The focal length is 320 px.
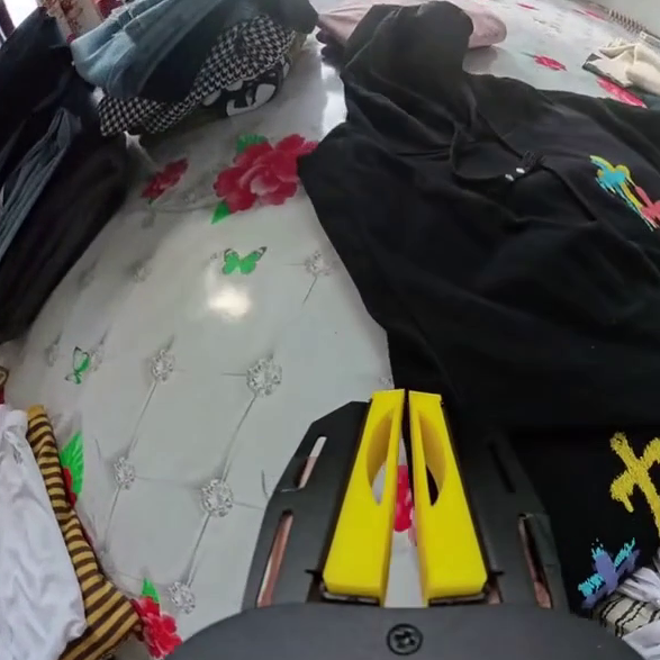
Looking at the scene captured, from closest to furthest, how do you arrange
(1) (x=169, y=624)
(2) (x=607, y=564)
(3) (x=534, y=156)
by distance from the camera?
(2) (x=607, y=564) < (1) (x=169, y=624) < (3) (x=534, y=156)

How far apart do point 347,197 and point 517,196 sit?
0.811ft

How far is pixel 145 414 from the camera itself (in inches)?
16.61

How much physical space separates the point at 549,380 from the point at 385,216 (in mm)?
305

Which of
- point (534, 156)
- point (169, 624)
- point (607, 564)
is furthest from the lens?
point (534, 156)

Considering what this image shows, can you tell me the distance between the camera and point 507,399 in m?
0.308

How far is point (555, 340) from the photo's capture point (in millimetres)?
309

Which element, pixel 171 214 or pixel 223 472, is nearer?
pixel 223 472

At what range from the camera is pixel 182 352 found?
1.455 feet

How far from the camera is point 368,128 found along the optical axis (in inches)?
19.84

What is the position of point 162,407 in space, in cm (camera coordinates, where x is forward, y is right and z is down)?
(41.9, -24.2, 9.7)

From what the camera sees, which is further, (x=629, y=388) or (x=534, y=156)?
(x=534, y=156)

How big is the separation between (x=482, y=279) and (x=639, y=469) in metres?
0.316

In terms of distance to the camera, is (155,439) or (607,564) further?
(155,439)

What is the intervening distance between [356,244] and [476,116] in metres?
0.356

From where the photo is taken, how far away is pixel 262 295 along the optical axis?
449 mm

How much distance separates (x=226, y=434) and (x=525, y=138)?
679mm

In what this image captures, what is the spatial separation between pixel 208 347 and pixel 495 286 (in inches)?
15.17

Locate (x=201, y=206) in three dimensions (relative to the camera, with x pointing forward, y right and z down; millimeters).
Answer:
(553, -238, -227)

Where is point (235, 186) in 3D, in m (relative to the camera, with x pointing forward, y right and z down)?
(0.554, -0.179, -0.261)

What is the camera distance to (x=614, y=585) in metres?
0.189

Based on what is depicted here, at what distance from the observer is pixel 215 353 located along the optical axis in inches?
16.94

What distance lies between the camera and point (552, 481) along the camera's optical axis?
0.850 feet
